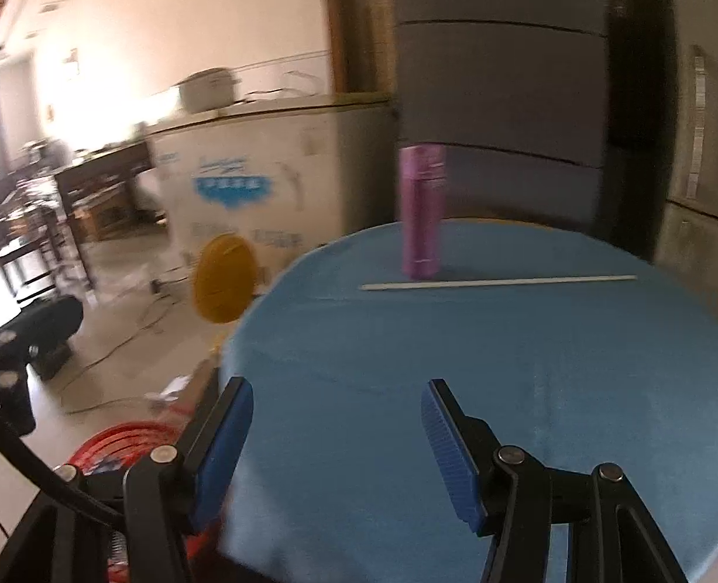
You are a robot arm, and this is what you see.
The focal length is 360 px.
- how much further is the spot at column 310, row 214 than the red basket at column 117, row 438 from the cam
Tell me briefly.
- 35.0in more distance.
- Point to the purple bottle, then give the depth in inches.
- column 423, row 210, 20.8in
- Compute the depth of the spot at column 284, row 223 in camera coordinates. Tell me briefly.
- Roughly 52.2in from the viewpoint.
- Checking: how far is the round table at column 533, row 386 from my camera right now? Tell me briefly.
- The camera is 14.8in from the round table at column 533, row 386.
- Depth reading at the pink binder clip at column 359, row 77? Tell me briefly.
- I can't find the pink binder clip in this picture.
